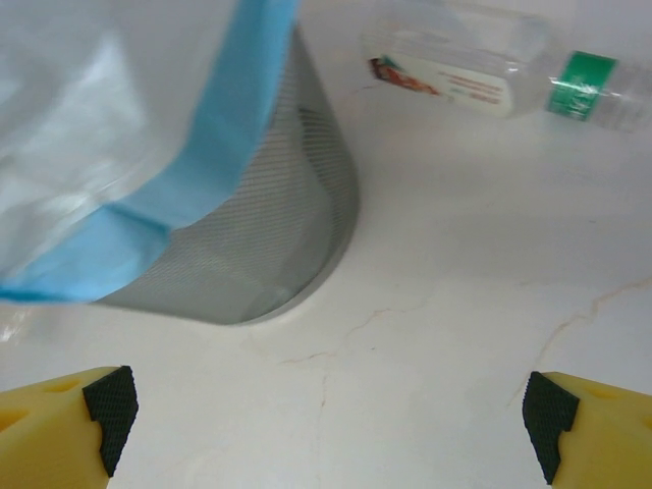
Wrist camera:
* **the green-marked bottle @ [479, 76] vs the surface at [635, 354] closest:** surface at [635, 354]
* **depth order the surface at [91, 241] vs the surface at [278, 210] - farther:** surface at [278, 210]
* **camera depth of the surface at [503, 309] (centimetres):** 27
